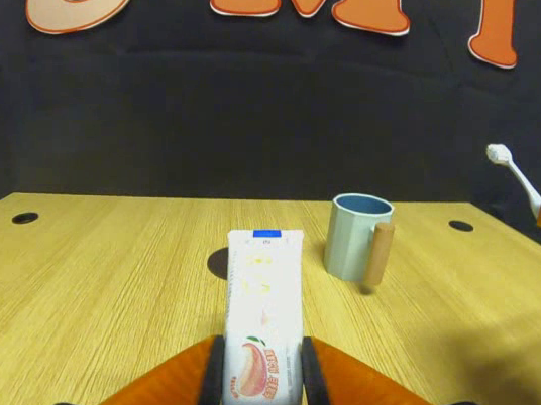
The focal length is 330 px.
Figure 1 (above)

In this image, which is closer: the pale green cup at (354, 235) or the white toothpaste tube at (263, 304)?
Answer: the white toothpaste tube
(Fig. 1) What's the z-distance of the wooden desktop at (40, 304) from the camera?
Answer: around 28 cm
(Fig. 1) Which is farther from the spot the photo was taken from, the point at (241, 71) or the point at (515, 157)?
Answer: the point at (515, 157)
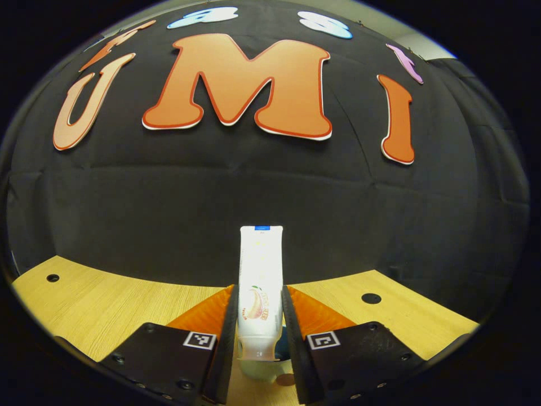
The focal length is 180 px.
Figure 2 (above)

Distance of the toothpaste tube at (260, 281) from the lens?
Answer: around 12 cm
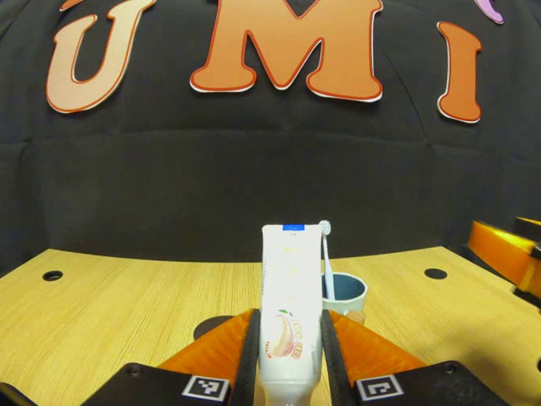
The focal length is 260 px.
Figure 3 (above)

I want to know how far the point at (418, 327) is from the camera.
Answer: around 31 cm
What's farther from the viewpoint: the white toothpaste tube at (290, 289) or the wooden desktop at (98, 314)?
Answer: the wooden desktop
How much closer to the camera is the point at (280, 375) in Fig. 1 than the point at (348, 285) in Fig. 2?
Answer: 31 cm
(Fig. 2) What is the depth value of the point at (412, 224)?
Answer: around 49 cm
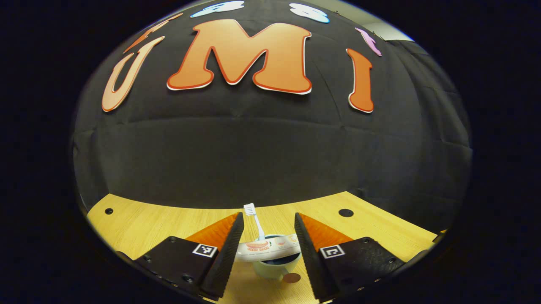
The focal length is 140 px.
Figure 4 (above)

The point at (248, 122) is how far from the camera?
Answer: around 32 cm
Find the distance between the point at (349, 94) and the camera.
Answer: around 36 cm
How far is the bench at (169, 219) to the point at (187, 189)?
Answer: around 13 cm
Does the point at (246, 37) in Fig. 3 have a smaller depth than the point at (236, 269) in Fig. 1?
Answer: no
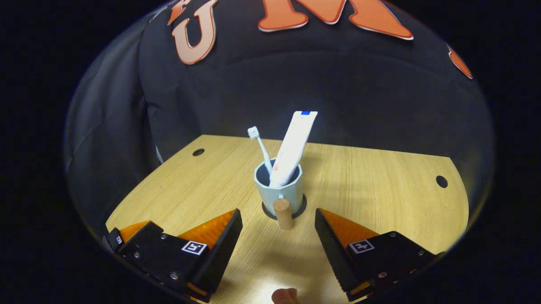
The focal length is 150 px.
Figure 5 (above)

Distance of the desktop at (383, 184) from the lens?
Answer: around 30 cm
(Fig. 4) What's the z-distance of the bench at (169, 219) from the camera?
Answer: around 28 cm
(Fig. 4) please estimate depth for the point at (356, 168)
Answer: around 49 cm
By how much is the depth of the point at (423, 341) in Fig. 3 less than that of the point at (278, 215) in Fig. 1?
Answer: 31 cm
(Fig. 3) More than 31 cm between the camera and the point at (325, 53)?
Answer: yes
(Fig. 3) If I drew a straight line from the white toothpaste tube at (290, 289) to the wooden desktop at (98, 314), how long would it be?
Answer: around 40 cm
